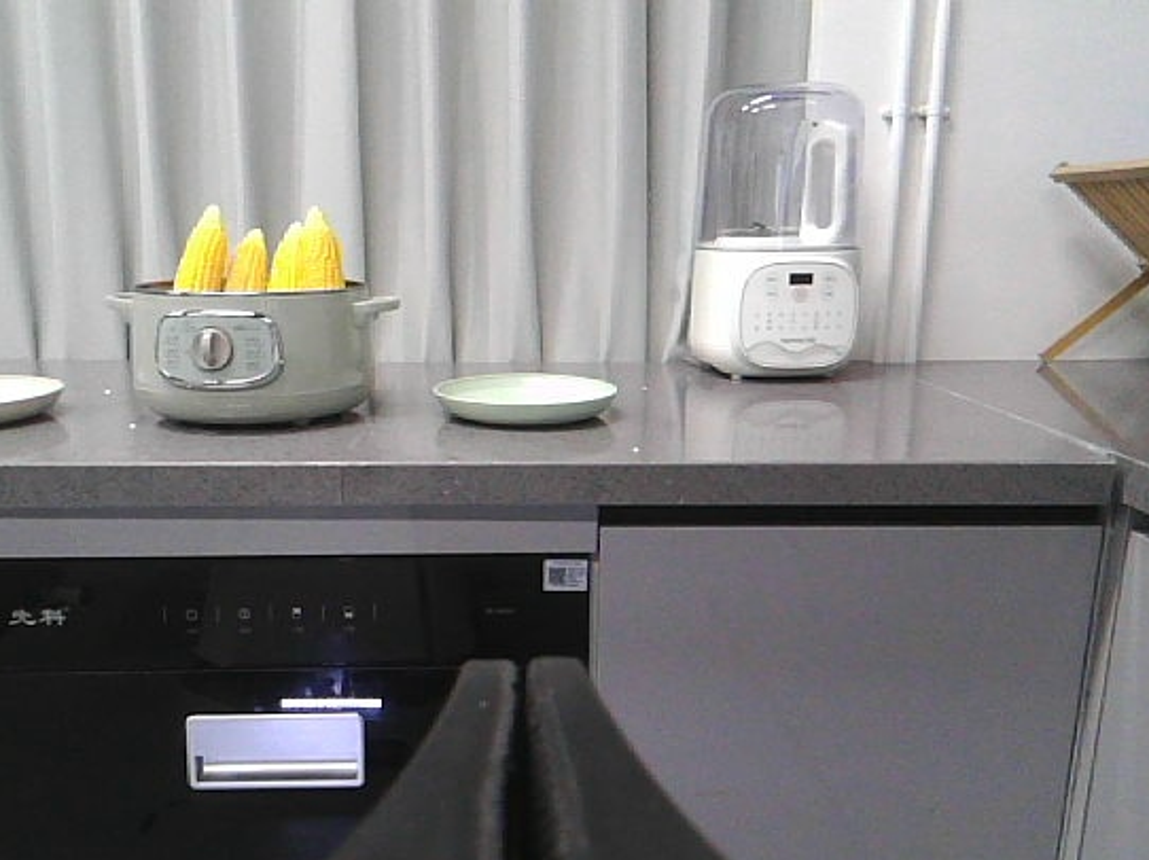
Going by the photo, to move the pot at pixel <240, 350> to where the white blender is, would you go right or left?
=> right
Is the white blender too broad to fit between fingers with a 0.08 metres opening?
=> yes
